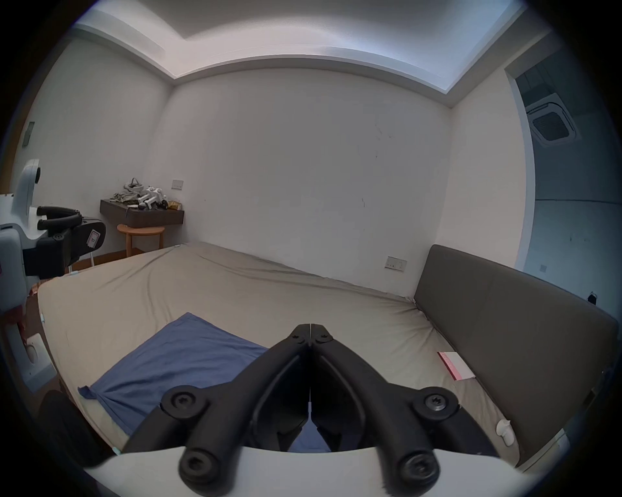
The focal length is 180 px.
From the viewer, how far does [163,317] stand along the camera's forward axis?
507 millimetres

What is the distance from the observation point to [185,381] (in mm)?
321

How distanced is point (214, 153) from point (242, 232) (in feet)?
2.66

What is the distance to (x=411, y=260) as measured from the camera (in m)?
1.36

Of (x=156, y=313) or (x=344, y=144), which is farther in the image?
(x=344, y=144)

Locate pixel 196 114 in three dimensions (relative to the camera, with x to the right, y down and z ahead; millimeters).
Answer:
(-1216, -1427, 1342)

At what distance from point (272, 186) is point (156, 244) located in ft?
3.86

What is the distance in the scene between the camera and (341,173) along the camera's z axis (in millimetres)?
1318

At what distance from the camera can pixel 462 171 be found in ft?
3.26

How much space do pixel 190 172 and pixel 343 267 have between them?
1.70 metres

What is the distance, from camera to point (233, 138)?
4.454 ft

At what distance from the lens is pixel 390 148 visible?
1.24 meters

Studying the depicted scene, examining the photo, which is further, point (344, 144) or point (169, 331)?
point (344, 144)

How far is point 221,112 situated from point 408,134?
1.73m

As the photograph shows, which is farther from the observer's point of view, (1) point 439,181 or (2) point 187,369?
(1) point 439,181

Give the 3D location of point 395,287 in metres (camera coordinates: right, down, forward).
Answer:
(0.706, 0.320, 1.409)

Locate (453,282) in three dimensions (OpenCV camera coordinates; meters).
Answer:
(0.869, 0.206, 0.891)

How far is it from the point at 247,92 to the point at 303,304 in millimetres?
1914

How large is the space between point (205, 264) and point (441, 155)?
2.03 metres

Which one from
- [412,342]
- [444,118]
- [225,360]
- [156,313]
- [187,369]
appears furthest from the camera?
[444,118]

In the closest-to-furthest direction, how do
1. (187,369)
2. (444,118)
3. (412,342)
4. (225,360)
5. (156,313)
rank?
(187,369) → (225,360) → (156,313) → (412,342) → (444,118)

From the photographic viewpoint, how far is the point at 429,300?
3.633 feet

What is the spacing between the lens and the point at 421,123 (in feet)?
3.78
